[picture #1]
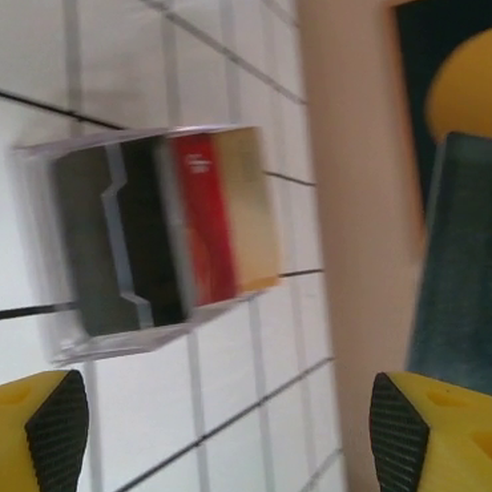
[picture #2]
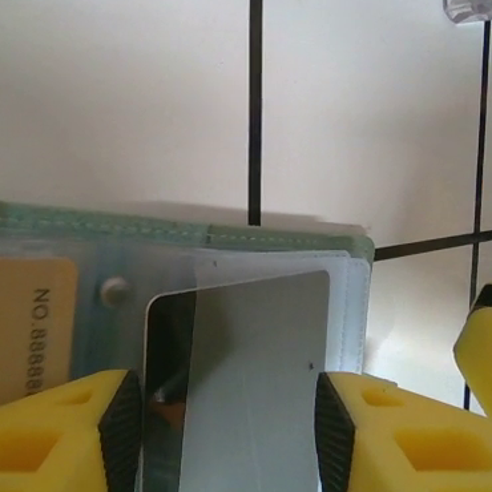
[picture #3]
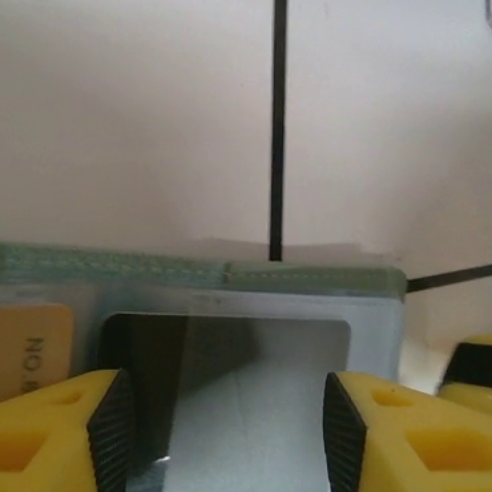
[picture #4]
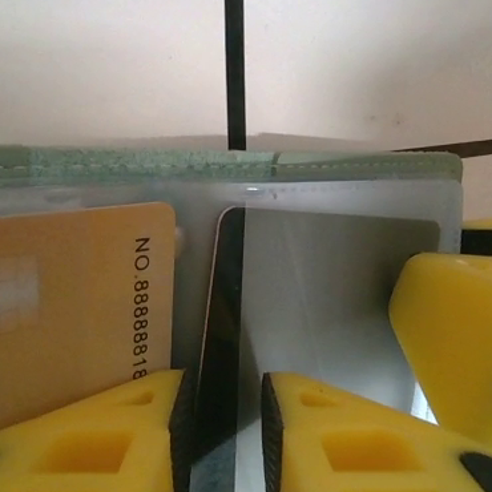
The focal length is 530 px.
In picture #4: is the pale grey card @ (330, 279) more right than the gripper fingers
Yes

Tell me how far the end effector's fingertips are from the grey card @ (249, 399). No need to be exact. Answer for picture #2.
The distance from the fingertips to the grey card @ (249, 399) is 39 mm.

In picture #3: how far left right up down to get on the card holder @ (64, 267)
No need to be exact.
Depth aside, aligning with the card holder @ (64, 267) needs a move of 30 mm left and 20 mm up.

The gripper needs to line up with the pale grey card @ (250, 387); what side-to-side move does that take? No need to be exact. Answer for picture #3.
The lateral shift required before the jaws line up with the pale grey card @ (250, 387) is 5 mm right.

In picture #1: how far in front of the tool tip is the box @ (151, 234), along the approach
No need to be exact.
The forward distance from the fingertips along the approach axis to the box @ (151, 234) is 144 mm.

